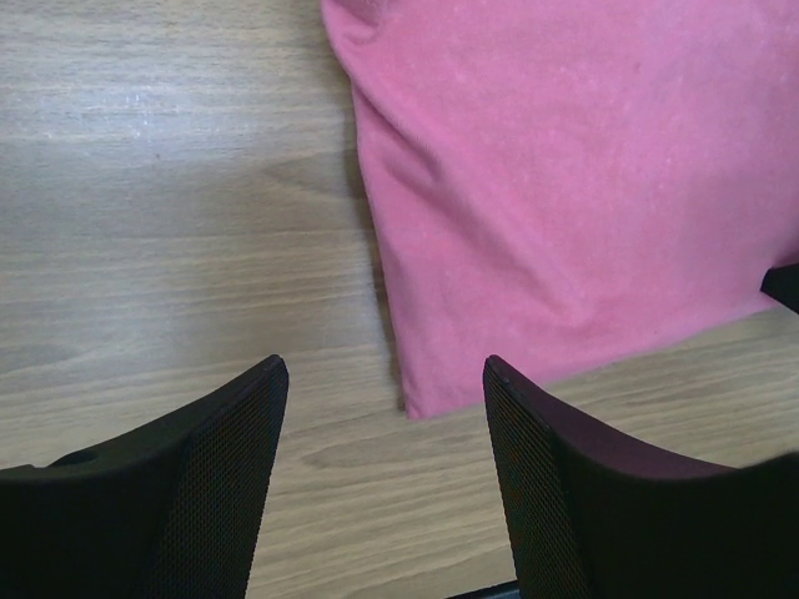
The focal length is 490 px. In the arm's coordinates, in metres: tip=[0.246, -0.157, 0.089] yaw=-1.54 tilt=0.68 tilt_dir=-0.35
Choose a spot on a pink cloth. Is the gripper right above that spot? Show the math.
Pink cloth: at (581, 162)
Where the gripper would land: (339, 305)
Error right in the picture: about 0.111 m
Error up in the picture: about 0.063 m
Picture right, in the arm's axes = (cos(yaw), sin(yaw)) = (cos(-1.54), sin(-1.54)) = (0.031, -1.000)
Picture up, in the arm's axes = (-sin(yaw), cos(yaw)) = (1.000, 0.031)
Move = error right * picture right + error up * picture up = 0.111 * (0.031, -1.000) + 0.063 * (1.000, 0.031) = (0.066, -0.109) m
New position = tip + move = (0.246, -0.157) + (0.066, -0.109) = (0.312, -0.266) m
Distance to move = sqrt(0.066^2 + (-0.109)^2) = 0.127 m
Lined up (within 0.02 m)? 0.127 >= 0.02, so no
